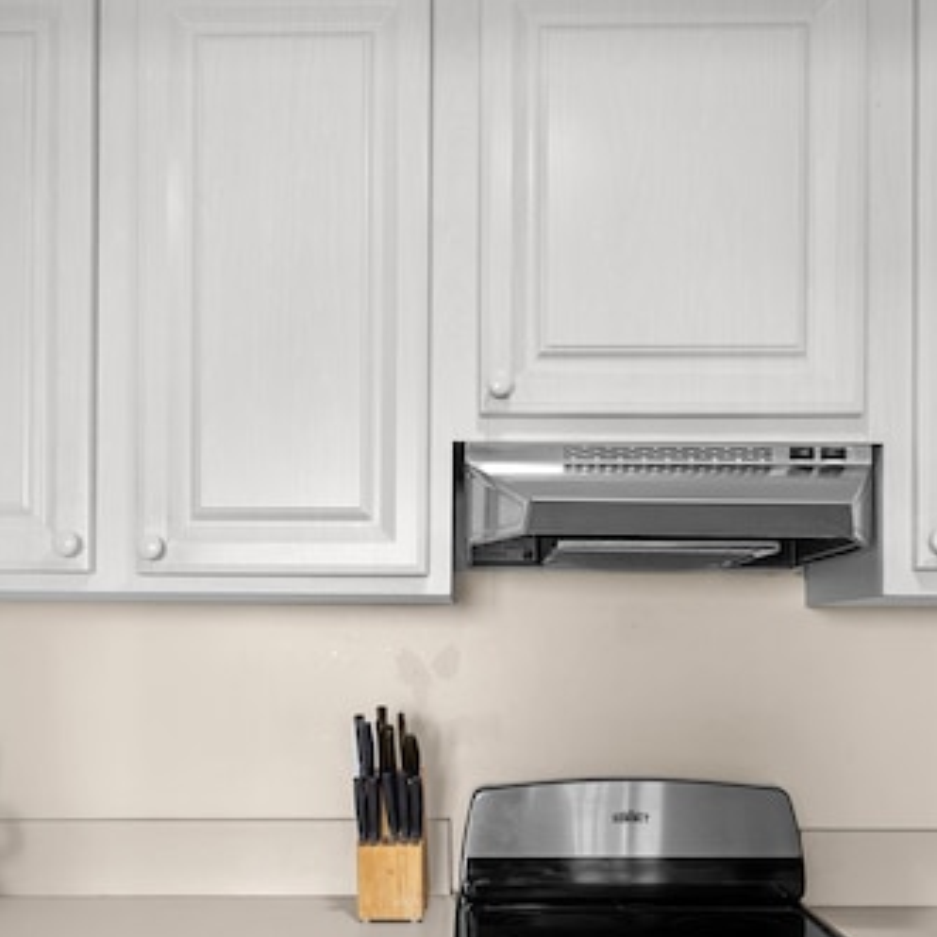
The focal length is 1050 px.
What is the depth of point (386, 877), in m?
1.68
